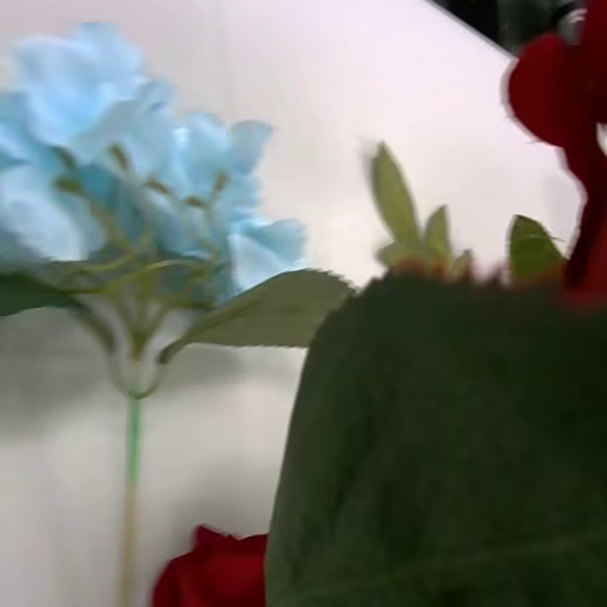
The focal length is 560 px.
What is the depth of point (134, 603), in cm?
24.9
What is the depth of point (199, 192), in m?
0.222
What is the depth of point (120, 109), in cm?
16.2
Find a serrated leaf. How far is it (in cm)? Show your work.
Location: (391, 194)
Opposite edges: (376, 154), (410, 244)
Size in pixels = √((410 - 376)² + (244 - 154)²) = 96 px
True size ≈ 6.7 cm
Depth = focal length × true size / size in pixels = 560 × 6.7 / 96 = 39.1 cm
